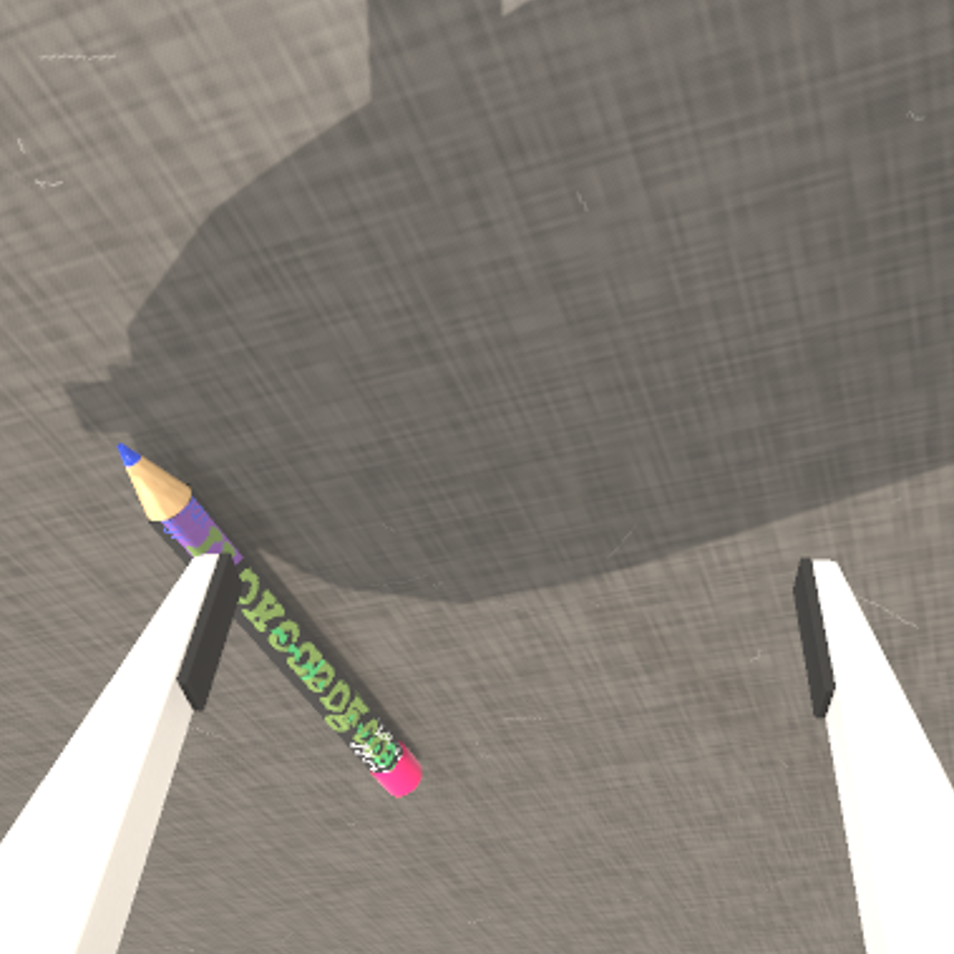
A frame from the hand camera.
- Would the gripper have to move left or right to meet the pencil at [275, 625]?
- Left
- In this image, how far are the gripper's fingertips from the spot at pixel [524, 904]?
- 20.2 centimetres
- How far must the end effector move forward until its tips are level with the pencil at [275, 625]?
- 2.6 centimetres
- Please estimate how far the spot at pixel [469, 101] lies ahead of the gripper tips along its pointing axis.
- 3.5 centimetres
